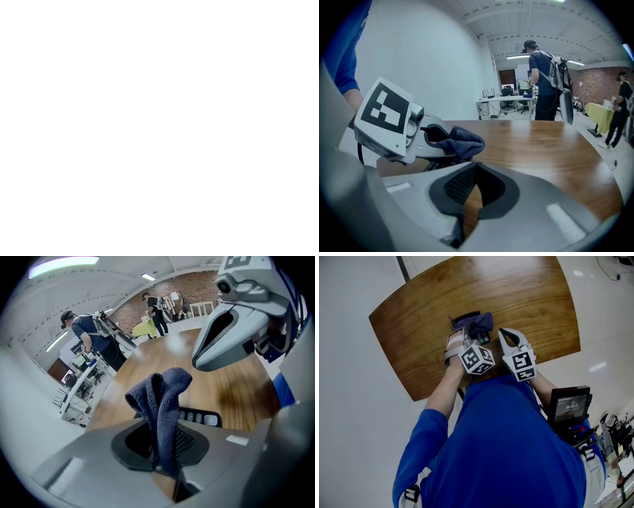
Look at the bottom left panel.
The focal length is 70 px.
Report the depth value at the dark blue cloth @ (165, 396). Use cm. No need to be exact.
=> 9 cm.
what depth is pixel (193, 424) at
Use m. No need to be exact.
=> 0.07 m.
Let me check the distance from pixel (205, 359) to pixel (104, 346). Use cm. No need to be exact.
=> 126 cm.
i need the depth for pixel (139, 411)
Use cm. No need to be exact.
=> 9 cm.
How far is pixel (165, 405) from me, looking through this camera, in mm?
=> 86 mm.
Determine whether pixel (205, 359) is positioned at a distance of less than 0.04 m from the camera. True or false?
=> False.
